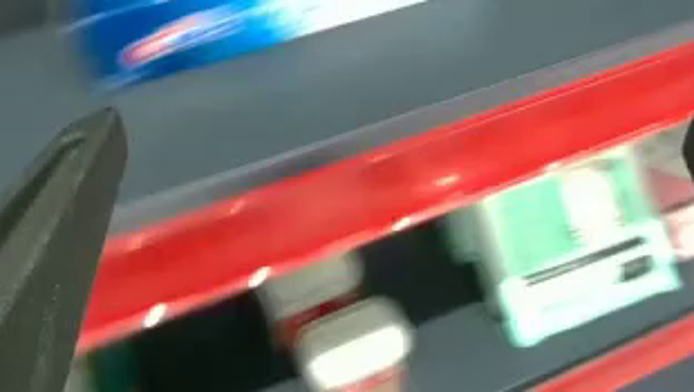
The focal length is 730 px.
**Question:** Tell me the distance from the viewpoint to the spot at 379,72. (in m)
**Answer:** Close to 0.342 meters.

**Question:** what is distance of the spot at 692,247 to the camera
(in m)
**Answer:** The depth is 0.752 meters.

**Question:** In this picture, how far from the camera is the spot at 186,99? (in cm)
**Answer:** It's about 33.8 centimeters away.

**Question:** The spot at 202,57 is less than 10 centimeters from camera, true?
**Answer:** No

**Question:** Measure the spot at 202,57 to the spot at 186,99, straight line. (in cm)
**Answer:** Just about 2.3 centimeters.

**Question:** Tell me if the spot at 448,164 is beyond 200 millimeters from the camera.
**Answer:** Yes

